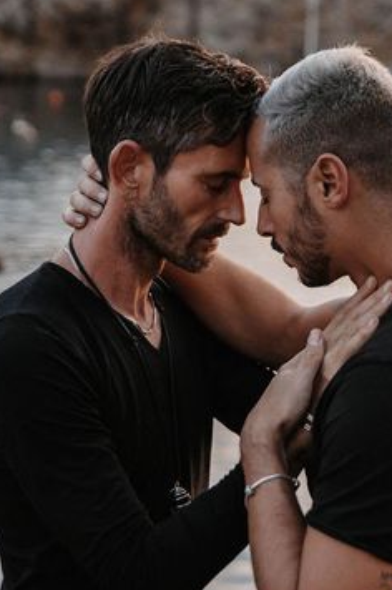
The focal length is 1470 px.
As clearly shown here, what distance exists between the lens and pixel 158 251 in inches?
128

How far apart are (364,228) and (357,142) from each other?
17 centimetres

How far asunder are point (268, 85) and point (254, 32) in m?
71.1

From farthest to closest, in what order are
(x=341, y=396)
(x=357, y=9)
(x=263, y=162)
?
(x=357, y=9) → (x=263, y=162) → (x=341, y=396)

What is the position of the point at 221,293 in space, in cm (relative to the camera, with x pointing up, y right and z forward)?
(0, 6, 352)

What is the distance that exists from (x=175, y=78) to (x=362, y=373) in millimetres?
887

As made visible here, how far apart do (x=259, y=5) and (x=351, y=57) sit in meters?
73.4

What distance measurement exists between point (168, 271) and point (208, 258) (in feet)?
0.74

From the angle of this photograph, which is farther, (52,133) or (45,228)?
(52,133)

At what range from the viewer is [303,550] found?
8.41 ft

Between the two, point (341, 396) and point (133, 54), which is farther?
point (133, 54)

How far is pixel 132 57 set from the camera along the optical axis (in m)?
3.06

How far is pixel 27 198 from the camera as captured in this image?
27.8 m

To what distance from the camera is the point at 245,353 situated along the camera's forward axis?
349cm

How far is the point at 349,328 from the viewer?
2762 mm

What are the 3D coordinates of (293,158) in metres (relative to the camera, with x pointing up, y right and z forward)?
(0.26, 0.19, 2.82)

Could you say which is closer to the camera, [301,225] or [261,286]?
[301,225]

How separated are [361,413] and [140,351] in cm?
79

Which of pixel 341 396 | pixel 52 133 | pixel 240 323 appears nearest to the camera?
pixel 341 396

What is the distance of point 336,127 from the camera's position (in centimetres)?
272

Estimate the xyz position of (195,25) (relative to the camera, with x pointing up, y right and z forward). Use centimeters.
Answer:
(1310, -4, 7123)

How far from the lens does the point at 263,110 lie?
2.92 meters

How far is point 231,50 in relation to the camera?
69597 millimetres
